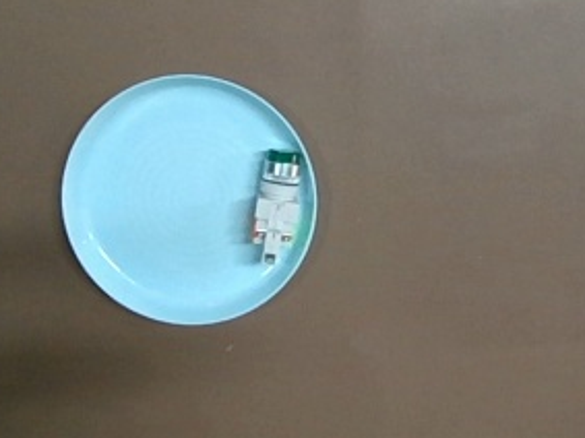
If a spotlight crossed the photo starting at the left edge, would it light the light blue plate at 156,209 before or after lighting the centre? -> before
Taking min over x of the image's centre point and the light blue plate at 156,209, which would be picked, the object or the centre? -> the object
